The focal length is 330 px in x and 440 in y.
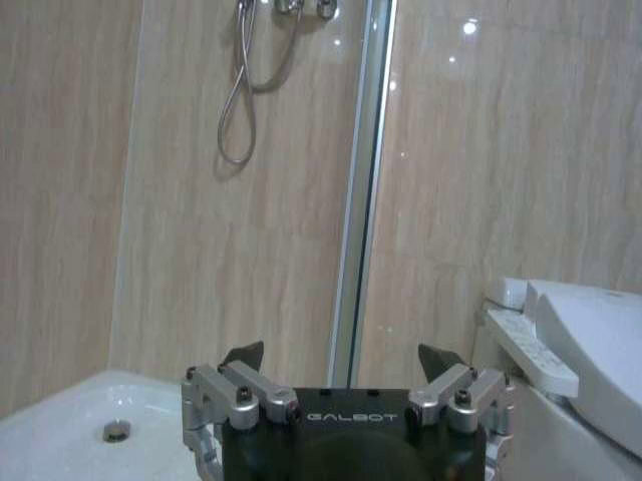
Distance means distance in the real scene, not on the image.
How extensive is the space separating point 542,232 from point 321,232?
70.2 cm

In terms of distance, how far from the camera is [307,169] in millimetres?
1095

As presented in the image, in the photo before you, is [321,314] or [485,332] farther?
[321,314]

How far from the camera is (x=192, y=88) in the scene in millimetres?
1124

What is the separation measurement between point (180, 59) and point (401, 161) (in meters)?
0.801

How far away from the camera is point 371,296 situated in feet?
3.485

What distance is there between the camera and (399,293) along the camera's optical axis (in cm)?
106.5

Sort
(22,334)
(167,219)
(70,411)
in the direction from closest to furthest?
(22,334) < (70,411) < (167,219)

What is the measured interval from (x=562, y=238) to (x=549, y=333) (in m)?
0.443

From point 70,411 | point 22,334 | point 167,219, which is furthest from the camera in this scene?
point 167,219

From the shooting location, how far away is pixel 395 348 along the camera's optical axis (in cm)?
106.2

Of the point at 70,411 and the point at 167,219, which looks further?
the point at 167,219

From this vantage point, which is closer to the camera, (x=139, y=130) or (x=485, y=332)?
(x=485, y=332)

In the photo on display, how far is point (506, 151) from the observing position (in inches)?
41.49

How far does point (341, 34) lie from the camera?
1100mm

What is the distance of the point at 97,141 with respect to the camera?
100.8cm

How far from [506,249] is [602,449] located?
0.568 m

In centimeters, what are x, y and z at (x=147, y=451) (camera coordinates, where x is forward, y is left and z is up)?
(89.5, 49.0, -43.6)

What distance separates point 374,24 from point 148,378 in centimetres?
107.2

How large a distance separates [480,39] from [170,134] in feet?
3.490

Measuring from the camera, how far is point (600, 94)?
1.039 metres

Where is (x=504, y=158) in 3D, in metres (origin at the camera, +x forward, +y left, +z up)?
(1.054, -0.571, 0.197)

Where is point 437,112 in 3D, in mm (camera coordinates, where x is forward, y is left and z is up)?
(1072, -364, 313)
